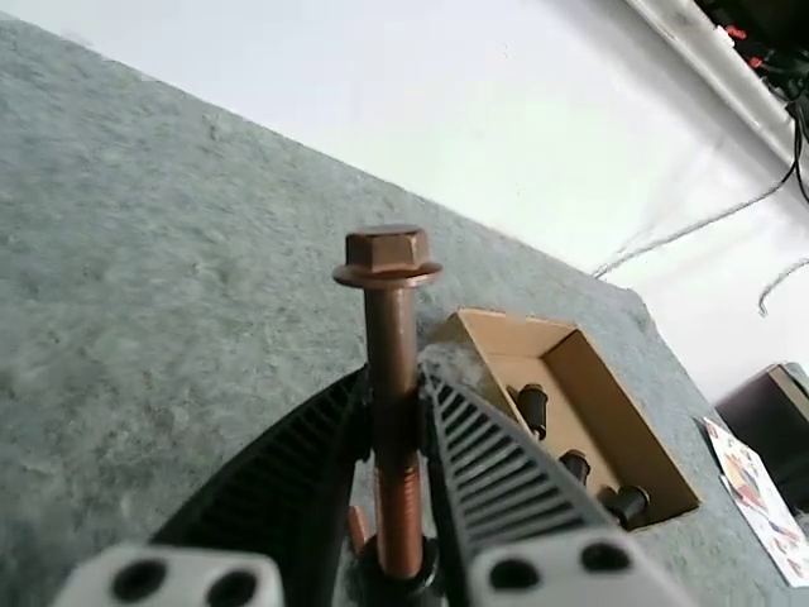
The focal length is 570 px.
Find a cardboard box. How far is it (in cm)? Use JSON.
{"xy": [594, 417], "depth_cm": 43.1}
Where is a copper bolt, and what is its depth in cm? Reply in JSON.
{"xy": [388, 262], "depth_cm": 10.6}
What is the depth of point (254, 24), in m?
0.400
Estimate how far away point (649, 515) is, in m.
0.393
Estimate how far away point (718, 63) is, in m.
0.542
